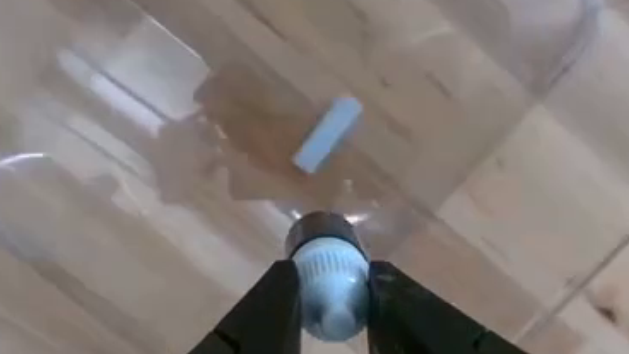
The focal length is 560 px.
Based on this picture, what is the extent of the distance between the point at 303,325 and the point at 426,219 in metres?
0.130

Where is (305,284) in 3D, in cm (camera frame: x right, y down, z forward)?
(-0.2, 2.1, 10.7)

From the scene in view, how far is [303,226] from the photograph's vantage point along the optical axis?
13.5cm

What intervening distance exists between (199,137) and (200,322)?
0.250 ft

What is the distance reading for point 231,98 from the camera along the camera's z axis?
0.705ft

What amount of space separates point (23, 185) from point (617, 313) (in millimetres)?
251

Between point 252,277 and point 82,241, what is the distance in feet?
0.229

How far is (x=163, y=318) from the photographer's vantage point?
22.6 centimetres

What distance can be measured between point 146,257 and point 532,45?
17.3 centimetres

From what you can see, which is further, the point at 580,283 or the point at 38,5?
the point at 580,283

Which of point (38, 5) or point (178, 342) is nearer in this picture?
point (38, 5)

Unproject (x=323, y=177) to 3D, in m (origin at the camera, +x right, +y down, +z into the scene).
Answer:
(0.003, 0.000, 0.222)

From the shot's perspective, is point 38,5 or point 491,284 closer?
point 38,5

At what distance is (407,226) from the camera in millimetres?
228

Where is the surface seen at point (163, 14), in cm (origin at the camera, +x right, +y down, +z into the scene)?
(-5.7, -6.1, 20.8)

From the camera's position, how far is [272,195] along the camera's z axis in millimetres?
222

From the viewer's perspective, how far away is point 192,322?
0.744 ft

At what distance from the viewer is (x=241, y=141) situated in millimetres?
218

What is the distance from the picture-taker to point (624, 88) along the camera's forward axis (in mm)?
225

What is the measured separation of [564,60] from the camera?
0.728ft

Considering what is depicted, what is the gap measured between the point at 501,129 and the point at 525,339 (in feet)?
0.297
